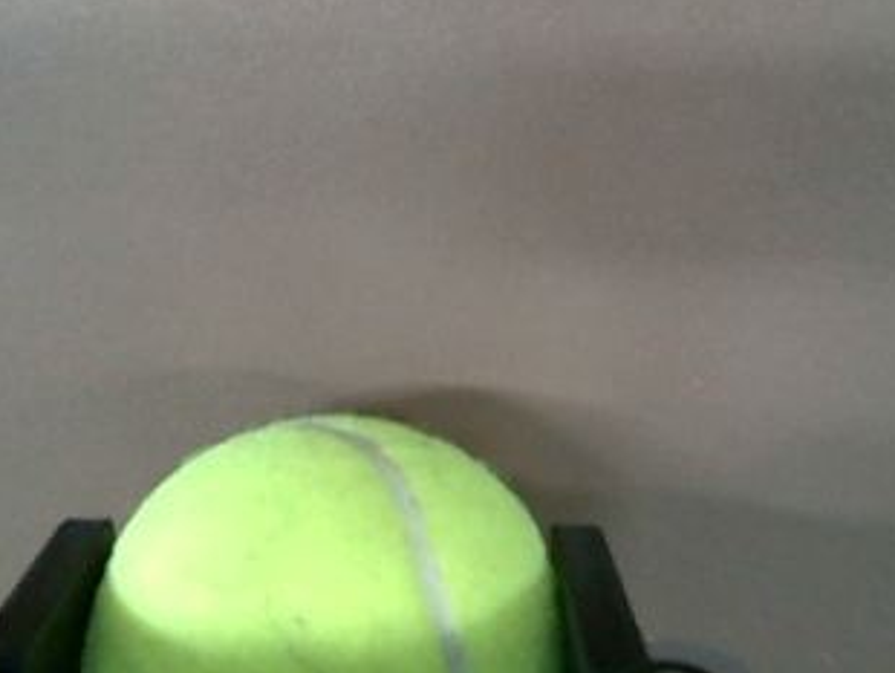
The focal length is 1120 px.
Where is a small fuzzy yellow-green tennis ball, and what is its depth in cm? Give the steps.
Location: (324, 651)
Opposite edges: (90, 638), (558, 638)
Apparent size = 558 - 90 = 468 px
Real size ≈ 5.4 cm
Depth = focal length · real size / apparent size = 1120 · 5.4 / 468 = 12.9 cm
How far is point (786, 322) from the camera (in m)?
0.15
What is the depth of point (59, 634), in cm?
13.0
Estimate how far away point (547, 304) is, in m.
0.16
